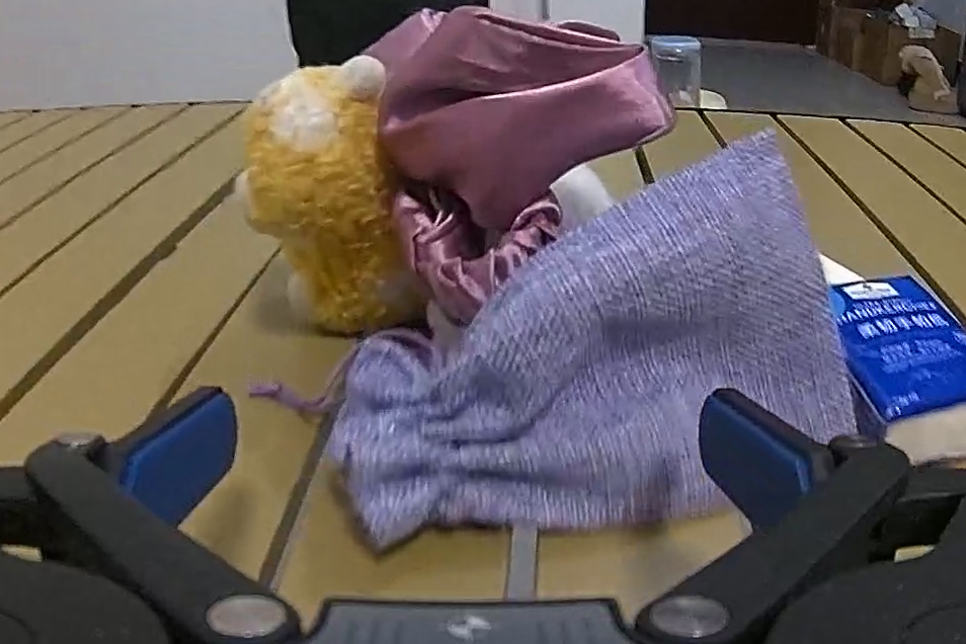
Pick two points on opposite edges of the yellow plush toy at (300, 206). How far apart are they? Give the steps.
Real size ≈ 4.6 cm
Edge pixels: (245, 216), (392, 190)
Apparent size = √((392 − 245)² + (216 − 190)²) = 149 px
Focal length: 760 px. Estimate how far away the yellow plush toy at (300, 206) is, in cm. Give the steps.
Depth = focal length × real size / apparent size = 760 × 4.6 / 149 = 23.5 cm
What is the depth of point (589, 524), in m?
0.178
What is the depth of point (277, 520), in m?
0.184
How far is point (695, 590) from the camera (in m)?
0.061
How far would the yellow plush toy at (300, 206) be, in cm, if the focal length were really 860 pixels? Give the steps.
Depth = focal length × real size / apparent size = 860 × 4.6 / 149 = 26.6 cm
